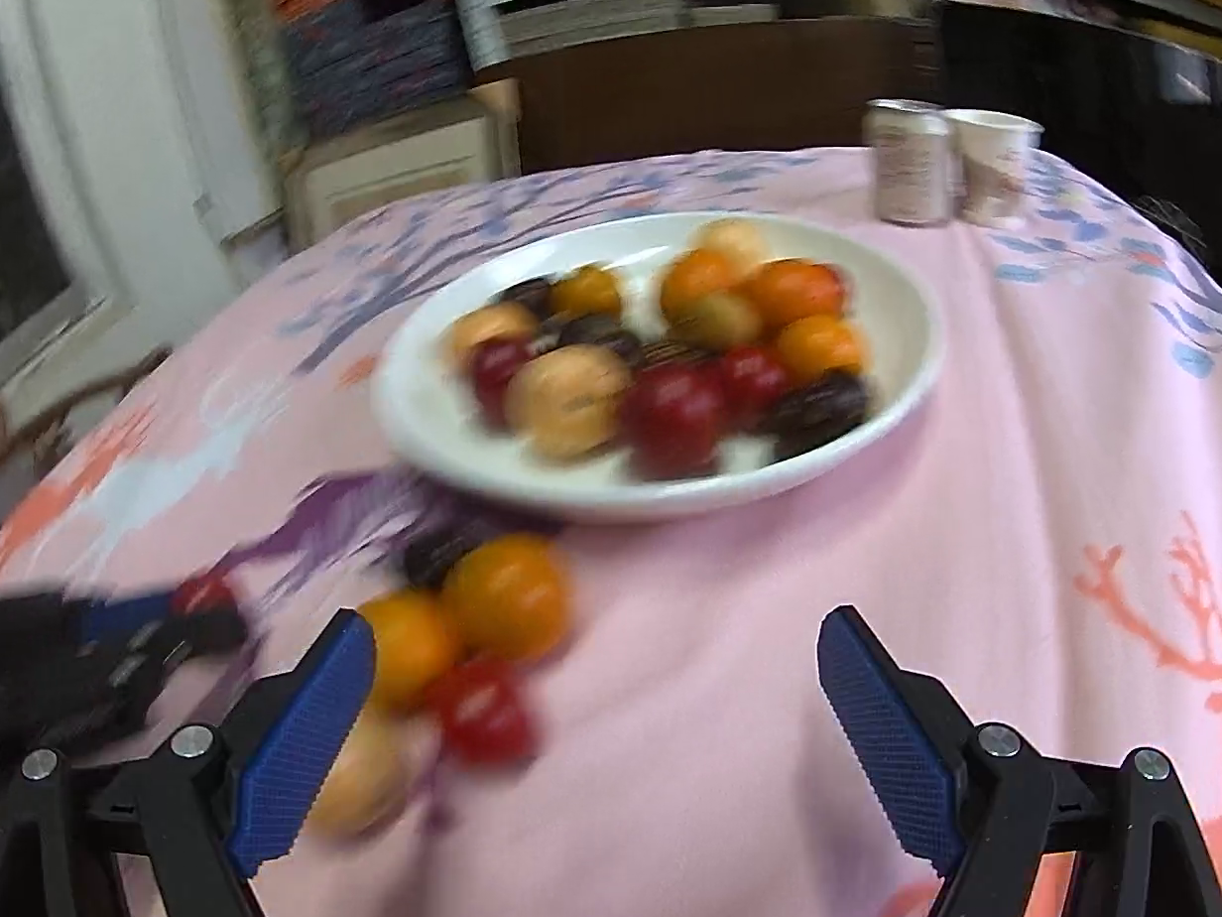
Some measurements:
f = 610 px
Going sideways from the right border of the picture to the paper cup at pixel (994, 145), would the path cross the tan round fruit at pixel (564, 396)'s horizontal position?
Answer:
no
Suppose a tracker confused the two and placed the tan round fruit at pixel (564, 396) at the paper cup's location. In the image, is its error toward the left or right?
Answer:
right
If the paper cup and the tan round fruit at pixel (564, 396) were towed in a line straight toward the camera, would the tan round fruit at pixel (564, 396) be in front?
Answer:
yes
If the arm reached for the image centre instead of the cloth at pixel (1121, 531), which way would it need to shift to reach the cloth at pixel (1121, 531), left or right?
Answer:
right
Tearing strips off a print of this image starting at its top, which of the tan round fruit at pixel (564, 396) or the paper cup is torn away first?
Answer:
the paper cup
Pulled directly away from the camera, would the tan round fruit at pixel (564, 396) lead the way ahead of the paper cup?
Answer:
no
